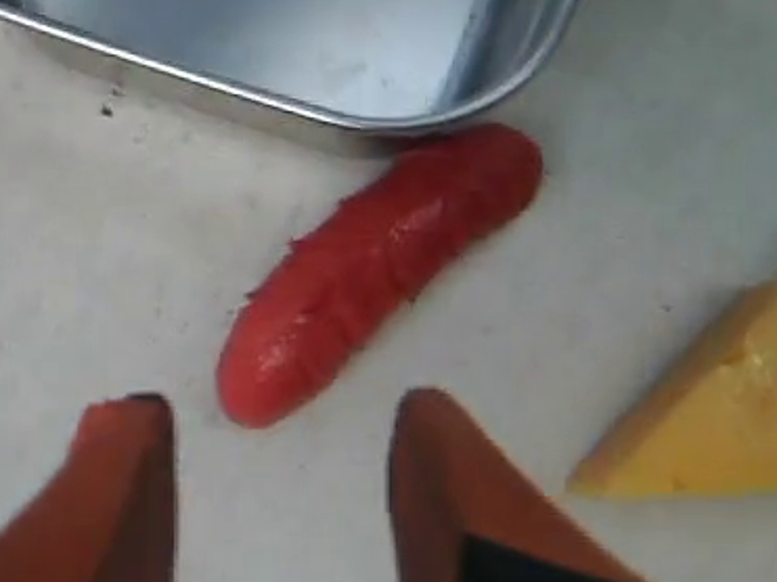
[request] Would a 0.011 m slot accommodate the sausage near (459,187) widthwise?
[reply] No.
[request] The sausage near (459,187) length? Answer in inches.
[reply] 3.7 in.
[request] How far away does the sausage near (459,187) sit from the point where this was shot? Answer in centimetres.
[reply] 23.5 cm.
